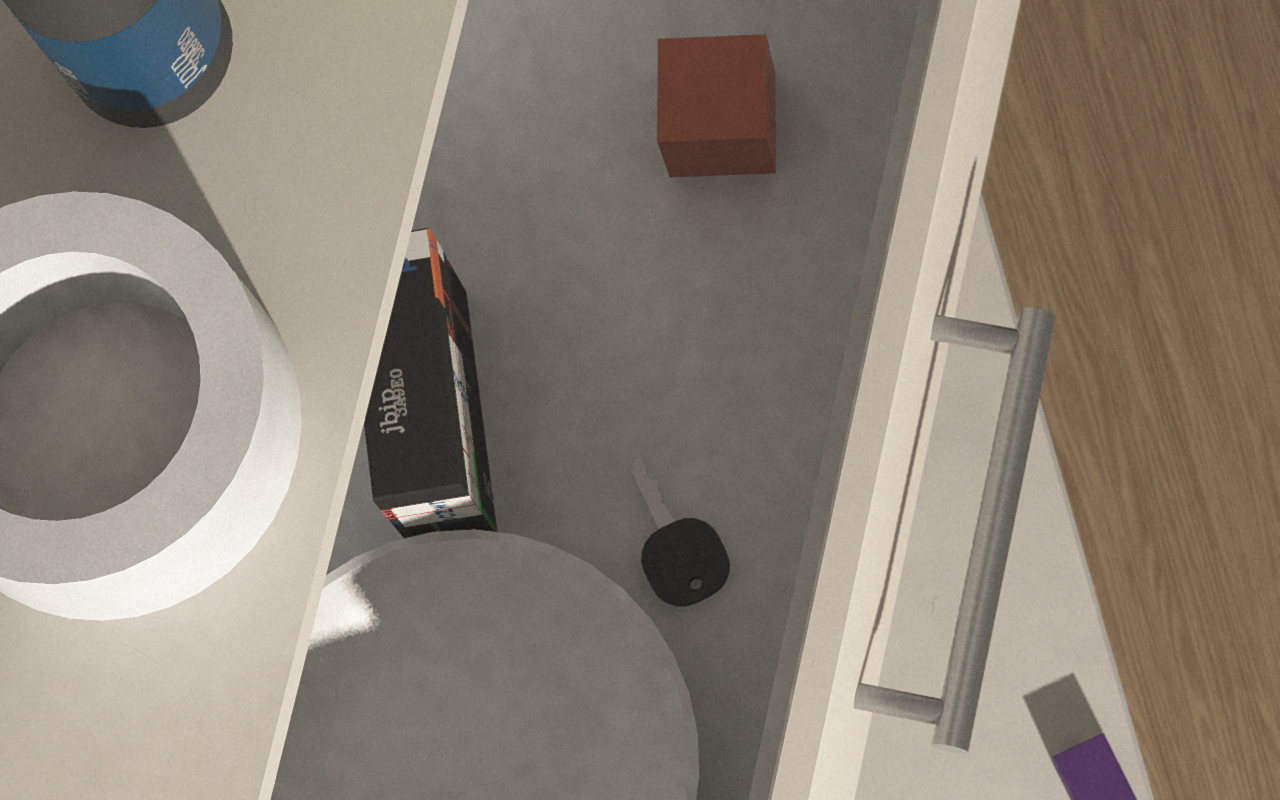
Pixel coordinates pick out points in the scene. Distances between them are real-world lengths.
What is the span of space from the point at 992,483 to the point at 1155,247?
4.568 ft

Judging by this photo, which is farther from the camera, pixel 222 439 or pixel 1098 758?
pixel 1098 758

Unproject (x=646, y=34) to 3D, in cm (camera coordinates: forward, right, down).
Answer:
(115.8, 0.2, -12.1)

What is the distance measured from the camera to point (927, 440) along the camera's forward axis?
1.106m

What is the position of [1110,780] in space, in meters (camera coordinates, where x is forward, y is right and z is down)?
(1.350, 0.182, 0.147)

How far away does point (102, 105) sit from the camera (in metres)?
1.007

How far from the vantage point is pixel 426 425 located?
105.8cm

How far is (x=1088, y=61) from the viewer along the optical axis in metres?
2.442

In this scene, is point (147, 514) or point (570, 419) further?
point (570, 419)

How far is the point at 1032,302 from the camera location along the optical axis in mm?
2401

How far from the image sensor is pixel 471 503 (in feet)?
3.522

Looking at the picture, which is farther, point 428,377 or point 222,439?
point 428,377

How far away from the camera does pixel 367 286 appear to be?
100.0 centimetres

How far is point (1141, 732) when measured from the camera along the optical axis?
7.593 ft

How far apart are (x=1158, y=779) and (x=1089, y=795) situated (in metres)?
0.975

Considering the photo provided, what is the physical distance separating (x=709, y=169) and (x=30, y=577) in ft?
0.975

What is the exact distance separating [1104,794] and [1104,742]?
0.066ft

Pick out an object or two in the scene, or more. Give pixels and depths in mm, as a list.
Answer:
- cube (716, 105): 1111 mm
